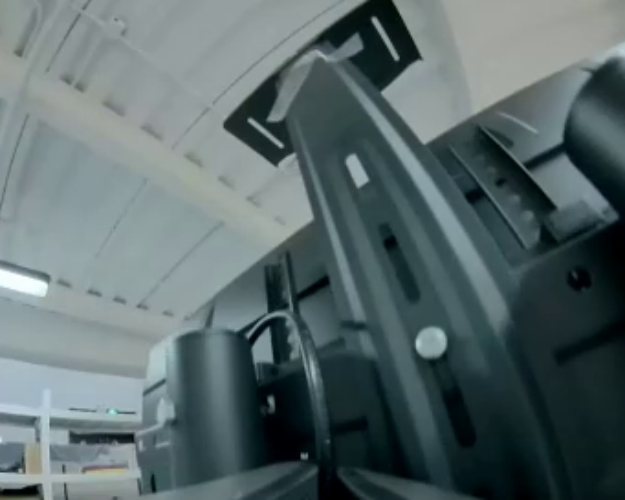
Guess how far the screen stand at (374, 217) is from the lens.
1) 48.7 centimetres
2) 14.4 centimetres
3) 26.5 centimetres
2
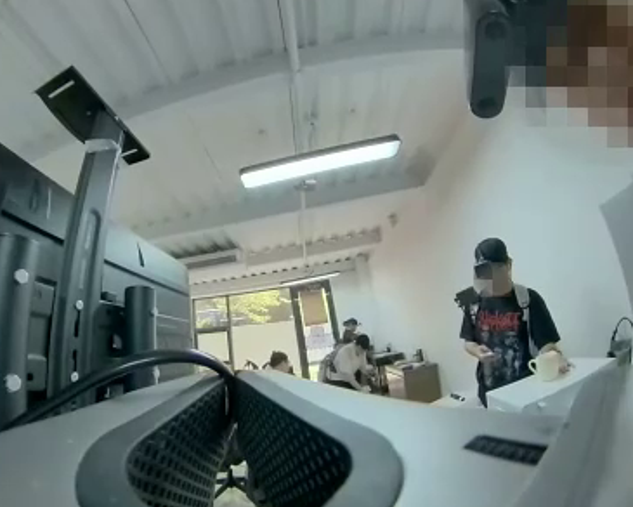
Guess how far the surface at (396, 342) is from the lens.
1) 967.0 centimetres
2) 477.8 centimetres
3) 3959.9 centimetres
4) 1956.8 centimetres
2
